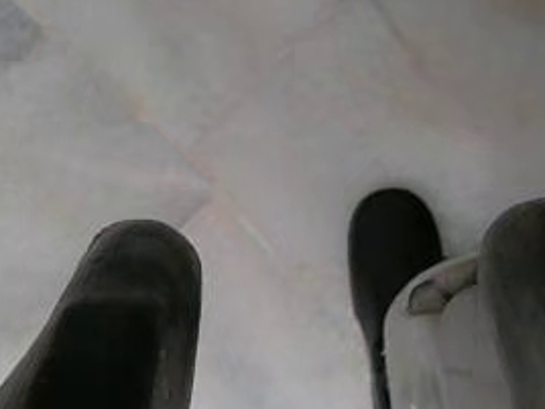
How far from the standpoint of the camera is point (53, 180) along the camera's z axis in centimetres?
65.0

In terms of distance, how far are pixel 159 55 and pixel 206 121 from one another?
6.1 cm

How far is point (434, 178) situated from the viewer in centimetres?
63.0

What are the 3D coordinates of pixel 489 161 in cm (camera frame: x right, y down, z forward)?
(16.4, -3.2, 62.7)

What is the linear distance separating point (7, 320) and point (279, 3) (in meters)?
0.329

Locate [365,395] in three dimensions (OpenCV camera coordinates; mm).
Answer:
(72, 149, 642)

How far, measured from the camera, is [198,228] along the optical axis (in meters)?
0.644

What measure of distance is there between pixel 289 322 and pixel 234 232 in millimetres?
81

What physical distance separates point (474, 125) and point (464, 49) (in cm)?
6.0

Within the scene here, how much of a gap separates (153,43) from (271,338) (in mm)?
245

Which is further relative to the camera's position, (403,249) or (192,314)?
(403,249)

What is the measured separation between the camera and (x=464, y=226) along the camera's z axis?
24.77 inches

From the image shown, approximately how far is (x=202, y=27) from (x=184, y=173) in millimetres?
113

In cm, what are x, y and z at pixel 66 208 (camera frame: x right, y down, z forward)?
(-16.1, 0.3, 65.1)

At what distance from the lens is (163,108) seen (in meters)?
0.641

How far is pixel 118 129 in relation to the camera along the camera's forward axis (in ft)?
2.113

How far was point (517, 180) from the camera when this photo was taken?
62.7 cm

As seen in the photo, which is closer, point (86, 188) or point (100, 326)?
point (100, 326)

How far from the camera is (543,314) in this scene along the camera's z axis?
8.2cm

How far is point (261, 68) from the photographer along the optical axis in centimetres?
63.4
